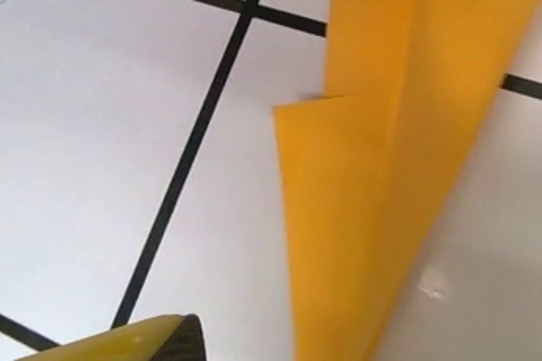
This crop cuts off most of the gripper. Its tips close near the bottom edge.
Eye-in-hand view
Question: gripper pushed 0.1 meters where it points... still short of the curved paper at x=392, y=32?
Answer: No.

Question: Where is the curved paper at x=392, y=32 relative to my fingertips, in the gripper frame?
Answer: Right by 0.005 meters, then up by 0.023 meters, then forward by 0.078 meters.

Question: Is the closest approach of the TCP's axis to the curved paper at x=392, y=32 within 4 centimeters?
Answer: Yes.

